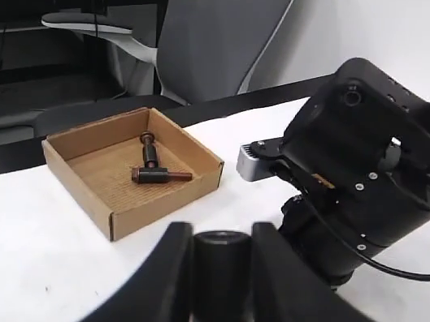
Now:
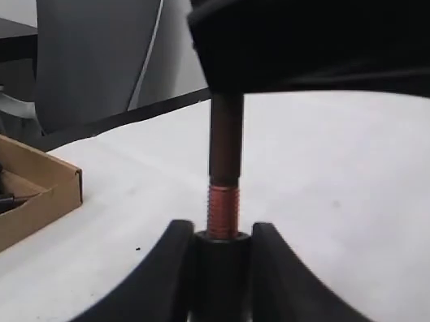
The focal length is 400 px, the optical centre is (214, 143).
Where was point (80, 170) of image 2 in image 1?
[222, 162]
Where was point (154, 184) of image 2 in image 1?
[278, 182]
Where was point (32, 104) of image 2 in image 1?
[155, 51]
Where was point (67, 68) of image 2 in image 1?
[193, 26]
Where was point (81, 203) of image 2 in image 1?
[218, 187]
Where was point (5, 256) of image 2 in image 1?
[162, 225]
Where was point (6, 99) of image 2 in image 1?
[133, 42]
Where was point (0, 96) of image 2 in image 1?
[128, 39]
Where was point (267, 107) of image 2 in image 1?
hidden
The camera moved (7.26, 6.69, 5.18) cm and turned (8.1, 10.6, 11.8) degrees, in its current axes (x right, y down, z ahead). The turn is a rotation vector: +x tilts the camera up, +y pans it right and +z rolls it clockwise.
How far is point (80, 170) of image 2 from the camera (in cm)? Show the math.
In image 1: (222, 162)
Lens distortion: small
With the camera's turn undone = (222, 162) rotated by (-8.1, -10.6, -11.8) degrees = (157, 225)
Shift in x = 157 - 80 = 77 px
Pixels from centre = 157 - 214 = -57 px
Depth = (focal length × move right - pixels from centre × move ahead) / shift = (400 × 7.26 - (-57) × 5.18) / 77 = (2904 - (-295.26)) / 77 = 3199.26 / 77 = 41.5 cm
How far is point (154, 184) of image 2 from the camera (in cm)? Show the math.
In image 1: (278, 182)
Lens distortion: small
With the camera's turn undone = (278, 182) rotated by (-8.1, -10.6, -11.8) degrees = (217, 232)
Shift in x = 217 - 154 = 63 px
Pixels from centre = 217 - 214 = 3 px
Depth = (focal length × move right - pixels from centre × move ahead) / shift = (400 × 7.26 - 3 × 5.18) / 63 = (2904 - 15.54) / 63 = 2888.46 / 63 = 45.8 cm
